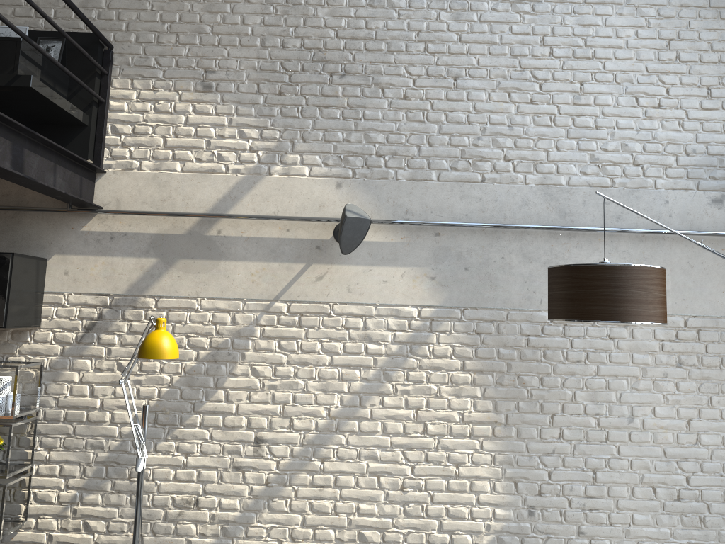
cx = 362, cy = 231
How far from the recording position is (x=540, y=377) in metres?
3.81

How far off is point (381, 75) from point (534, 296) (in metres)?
1.71

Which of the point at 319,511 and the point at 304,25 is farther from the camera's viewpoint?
the point at 304,25

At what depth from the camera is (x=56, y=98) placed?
137 inches

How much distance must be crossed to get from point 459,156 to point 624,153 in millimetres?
1052

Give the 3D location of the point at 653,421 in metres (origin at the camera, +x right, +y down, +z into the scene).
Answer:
(1.75, 1.15, 3.77)

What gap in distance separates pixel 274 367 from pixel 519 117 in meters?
2.20

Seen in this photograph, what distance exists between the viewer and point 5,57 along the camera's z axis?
3372mm

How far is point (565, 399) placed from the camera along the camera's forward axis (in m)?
3.79

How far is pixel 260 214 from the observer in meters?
3.93

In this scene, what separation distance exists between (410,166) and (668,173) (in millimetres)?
1630

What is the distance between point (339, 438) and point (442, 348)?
0.82 meters

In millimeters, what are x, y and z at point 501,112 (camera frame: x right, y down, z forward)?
(894, -764, 4027)

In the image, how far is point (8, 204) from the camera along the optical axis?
12.9 ft

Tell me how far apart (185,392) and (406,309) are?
1.43m

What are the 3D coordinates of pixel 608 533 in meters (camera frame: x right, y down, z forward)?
(1.45, 1.78, 3.69)

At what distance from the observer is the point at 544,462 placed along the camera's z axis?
374 centimetres

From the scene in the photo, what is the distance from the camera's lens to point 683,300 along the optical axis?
386 centimetres

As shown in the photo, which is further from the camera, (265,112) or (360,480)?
(265,112)

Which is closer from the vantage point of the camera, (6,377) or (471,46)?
(6,377)

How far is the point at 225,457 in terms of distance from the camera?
12.3 ft
